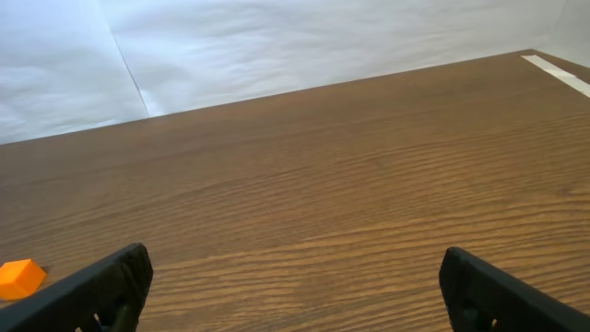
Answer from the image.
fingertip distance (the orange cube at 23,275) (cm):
33.7
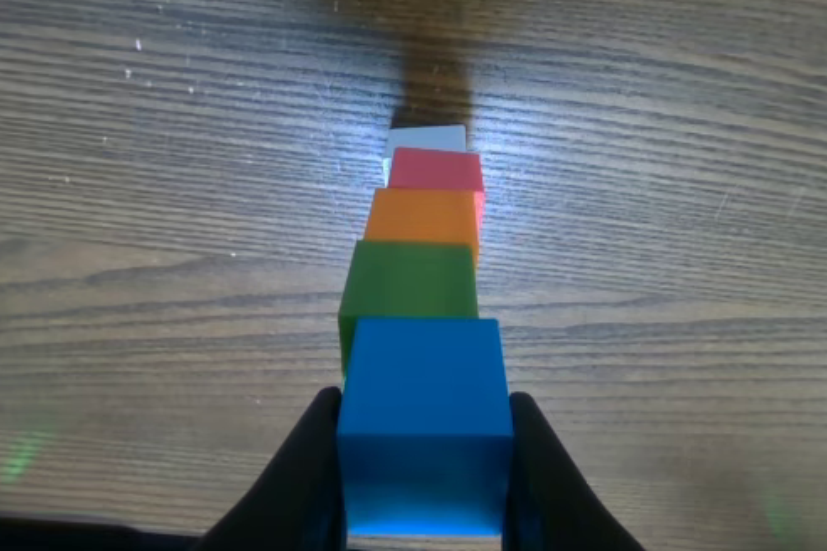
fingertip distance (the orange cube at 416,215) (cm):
4.9
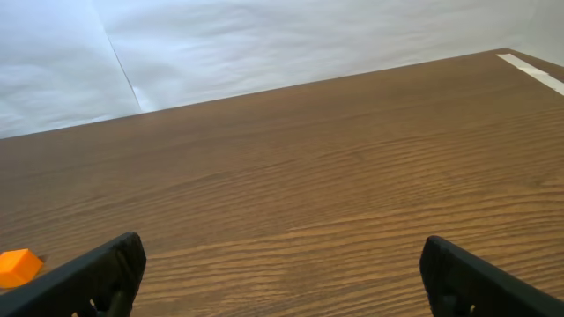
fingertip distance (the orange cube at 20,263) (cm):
33.7
